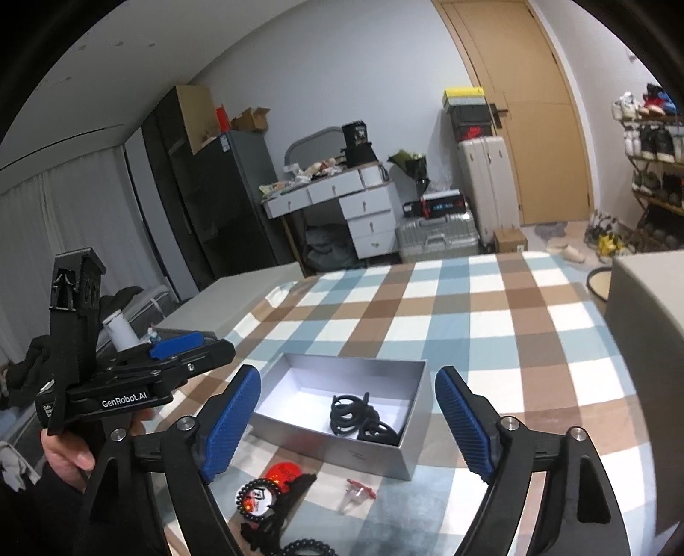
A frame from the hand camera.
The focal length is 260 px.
**Question:** Depth ordering question: the spot at [398, 417] in front of the spot at [153, 301] relative to the camera? True or false?
**Answer:** True.

**Question:** How far is the spot at [338, 493] from me, looking through this camera (centimeters)?
**Answer:** Approx. 19.1 centimeters.

**Question:** Check the photo: how much farther is the spot at [213, 255] than the spot at [252, 447] (centimeters)?
**Answer:** Approx. 211.5 centimeters.

**Question:** Range to the spot at [249, 484] (centimeters)?
**Answer:** Approx. 20.2 centimeters.

**Question:** Compute the depth of the spot at [446, 209] in camera coordinates. (Unit: centimeters)
**Answer:** Approx. 132.4 centimeters.

**Question:** Tell me how far it is between the spot at [249, 484] and the spot at [338, 493]. (Unit: centimeters)
**Answer:** Approx. 9.2 centimeters.

